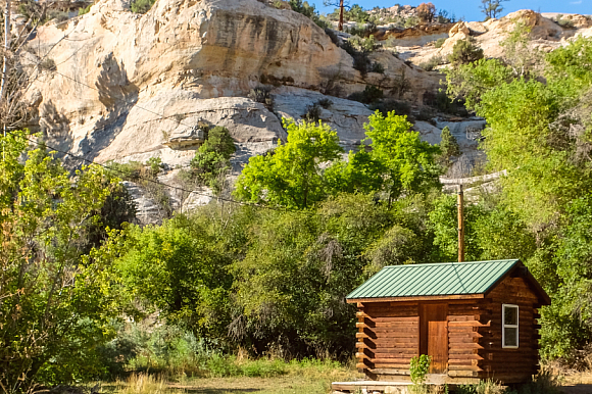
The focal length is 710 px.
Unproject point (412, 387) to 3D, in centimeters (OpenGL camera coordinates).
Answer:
(302, -498, -1890)

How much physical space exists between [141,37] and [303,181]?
28129 mm

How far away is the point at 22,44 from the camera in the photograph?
2434cm

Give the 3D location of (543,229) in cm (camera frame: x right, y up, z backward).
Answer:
(947, -127, -2885)

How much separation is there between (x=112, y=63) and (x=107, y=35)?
140 inches

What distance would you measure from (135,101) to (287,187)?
26.3 m

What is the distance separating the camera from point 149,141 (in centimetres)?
5731

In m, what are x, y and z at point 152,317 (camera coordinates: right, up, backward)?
(-6.94, -5.87, -33.79)

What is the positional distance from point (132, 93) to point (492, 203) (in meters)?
36.7

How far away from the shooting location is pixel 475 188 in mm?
37404

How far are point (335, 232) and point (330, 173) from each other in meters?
9.32

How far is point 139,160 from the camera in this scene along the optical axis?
56252mm

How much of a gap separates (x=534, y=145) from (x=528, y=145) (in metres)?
0.36

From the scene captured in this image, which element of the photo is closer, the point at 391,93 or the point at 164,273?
the point at 164,273

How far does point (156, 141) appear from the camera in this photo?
187ft

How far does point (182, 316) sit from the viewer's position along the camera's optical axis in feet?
105

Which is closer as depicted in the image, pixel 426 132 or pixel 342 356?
pixel 342 356

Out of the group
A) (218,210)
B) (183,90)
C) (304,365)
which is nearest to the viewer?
(304,365)

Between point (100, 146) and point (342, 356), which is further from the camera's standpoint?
point (100, 146)

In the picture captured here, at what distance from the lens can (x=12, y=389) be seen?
467 inches

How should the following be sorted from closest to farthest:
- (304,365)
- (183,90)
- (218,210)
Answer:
(304,365) → (218,210) → (183,90)

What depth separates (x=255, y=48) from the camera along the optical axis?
60375 mm

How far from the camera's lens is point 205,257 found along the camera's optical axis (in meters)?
32.9
